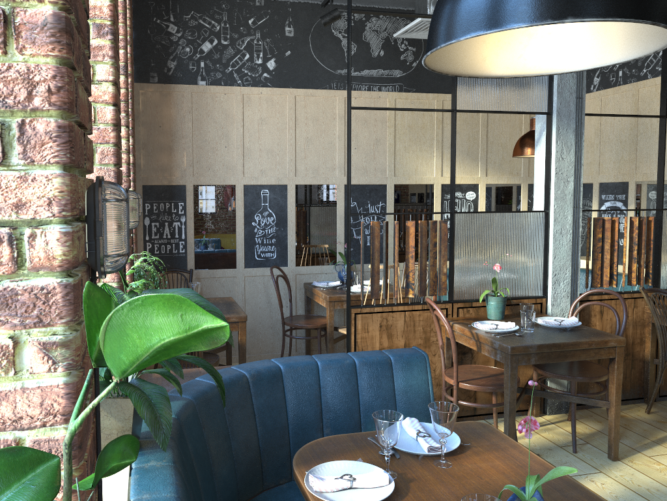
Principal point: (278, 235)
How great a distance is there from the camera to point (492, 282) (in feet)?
12.2

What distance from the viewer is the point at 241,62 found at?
518 centimetres

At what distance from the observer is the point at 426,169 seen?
5.63m

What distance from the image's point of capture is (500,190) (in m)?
5.83

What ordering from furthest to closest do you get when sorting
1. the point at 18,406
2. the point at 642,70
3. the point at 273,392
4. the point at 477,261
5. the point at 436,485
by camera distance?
the point at 642,70 → the point at 477,261 → the point at 273,392 → the point at 436,485 → the point at 18,406

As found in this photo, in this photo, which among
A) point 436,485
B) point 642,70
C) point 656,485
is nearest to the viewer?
point 436,485

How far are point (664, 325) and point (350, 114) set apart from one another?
2.54 m

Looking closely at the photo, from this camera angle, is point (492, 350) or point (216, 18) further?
point (216, 18)

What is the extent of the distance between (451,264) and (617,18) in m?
2.85

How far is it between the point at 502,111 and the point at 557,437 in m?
2.13

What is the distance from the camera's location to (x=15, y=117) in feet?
2.29

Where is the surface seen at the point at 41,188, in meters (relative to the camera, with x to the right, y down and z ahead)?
(-0.29, -0.06, 0.70)

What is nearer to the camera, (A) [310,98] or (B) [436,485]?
(B) [436,485]

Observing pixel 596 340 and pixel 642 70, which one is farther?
pixel 642 70

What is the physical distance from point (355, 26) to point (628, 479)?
164 inches

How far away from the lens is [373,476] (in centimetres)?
174

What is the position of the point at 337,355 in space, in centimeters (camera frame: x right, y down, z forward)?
(27, 54, 259)

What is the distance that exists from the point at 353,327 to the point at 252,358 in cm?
191

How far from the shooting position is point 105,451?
0.51 m

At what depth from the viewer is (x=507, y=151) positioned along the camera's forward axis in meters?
5.82

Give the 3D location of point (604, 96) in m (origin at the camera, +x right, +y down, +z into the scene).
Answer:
(3.09, -1.32, 5.45)

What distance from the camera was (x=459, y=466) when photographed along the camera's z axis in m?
1.86

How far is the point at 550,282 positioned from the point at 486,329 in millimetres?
838
